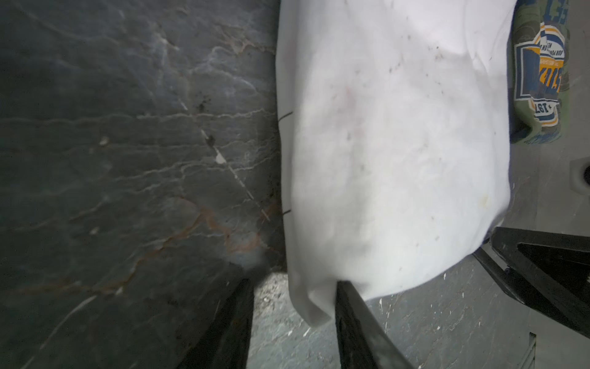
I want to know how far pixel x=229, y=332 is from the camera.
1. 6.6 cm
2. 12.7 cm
1. 6.6 cm
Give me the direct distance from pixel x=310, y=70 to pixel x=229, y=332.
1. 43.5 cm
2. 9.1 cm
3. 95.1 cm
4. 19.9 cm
2. 9.1 cm
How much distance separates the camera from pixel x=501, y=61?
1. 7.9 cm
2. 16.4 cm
2. 16.4 cm
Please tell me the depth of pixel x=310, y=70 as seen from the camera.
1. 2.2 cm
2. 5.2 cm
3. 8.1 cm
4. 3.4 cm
3. 8.1 cm
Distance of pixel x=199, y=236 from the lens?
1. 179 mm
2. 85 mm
2. 85 mm
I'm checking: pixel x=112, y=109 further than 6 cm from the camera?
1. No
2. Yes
2. Yes
